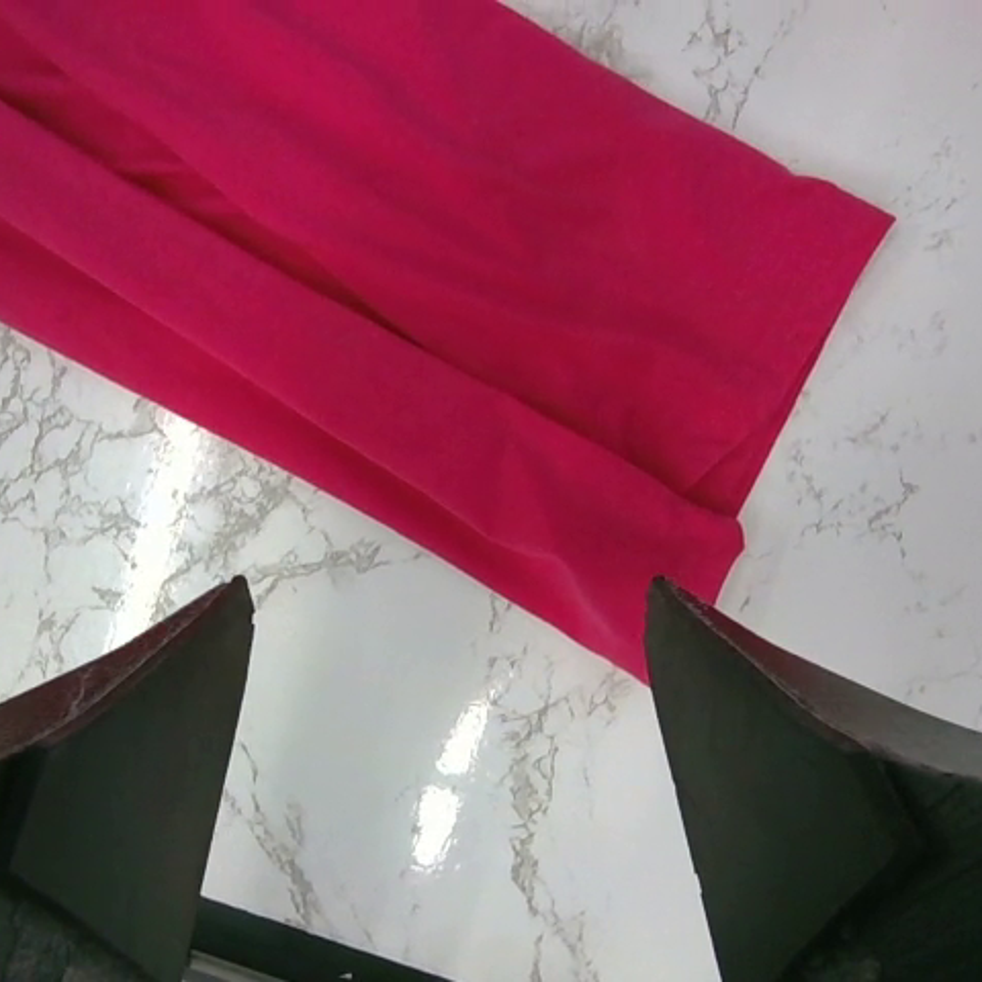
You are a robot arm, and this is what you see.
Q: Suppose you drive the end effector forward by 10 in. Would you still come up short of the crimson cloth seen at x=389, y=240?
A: no
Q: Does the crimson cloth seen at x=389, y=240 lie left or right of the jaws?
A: left
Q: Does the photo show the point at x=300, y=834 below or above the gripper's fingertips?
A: below
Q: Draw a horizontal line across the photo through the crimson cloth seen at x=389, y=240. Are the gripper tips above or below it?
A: below
